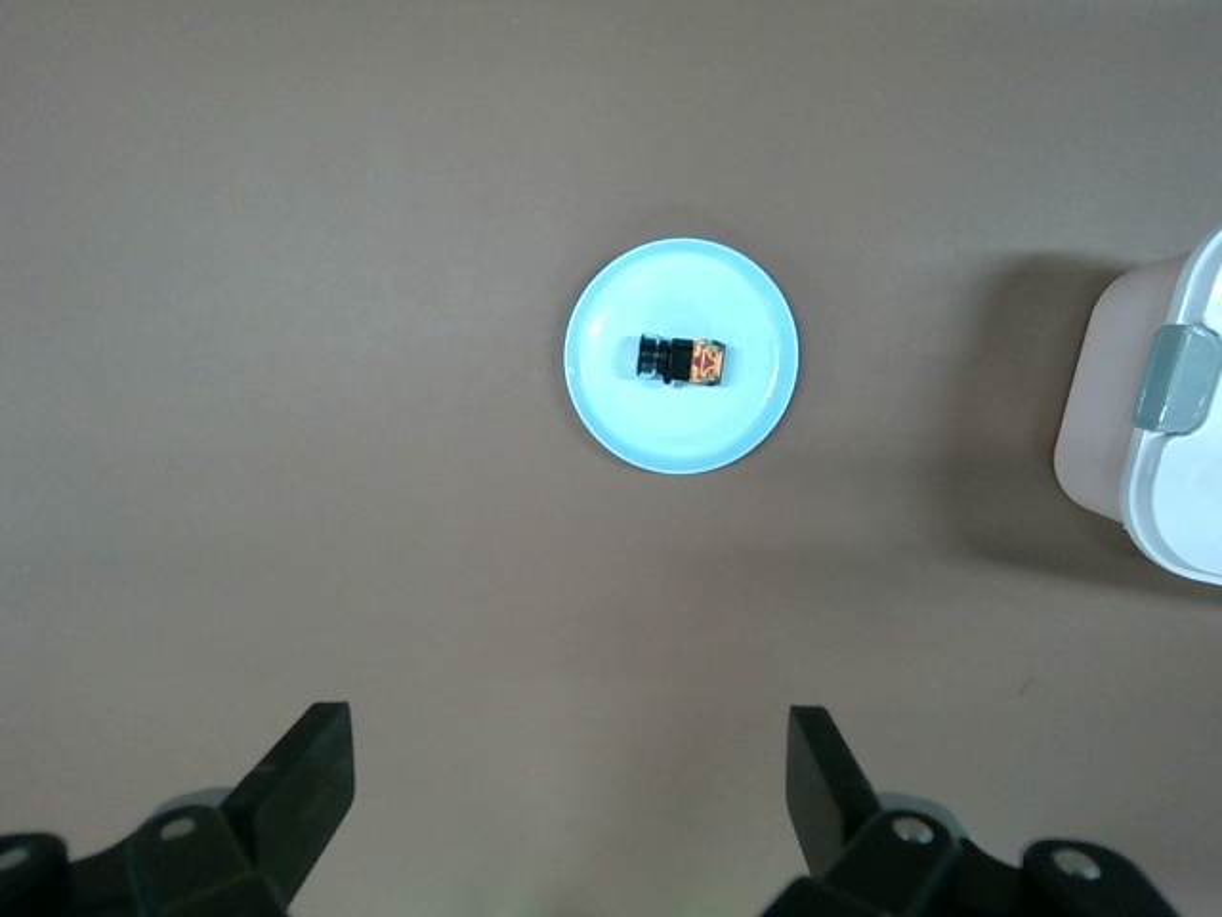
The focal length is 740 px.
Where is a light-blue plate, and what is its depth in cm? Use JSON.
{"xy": [736, 409], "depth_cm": 60.3}
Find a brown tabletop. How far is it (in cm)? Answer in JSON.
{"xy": [287, 383], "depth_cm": 61.8}
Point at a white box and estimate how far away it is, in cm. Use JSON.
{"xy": [1148, 478], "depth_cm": 45.5}
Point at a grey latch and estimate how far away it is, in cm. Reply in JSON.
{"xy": [1175, 373], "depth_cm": 44.1}
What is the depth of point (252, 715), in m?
0.66
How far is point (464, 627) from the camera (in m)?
0.64
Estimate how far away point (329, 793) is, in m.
0.14
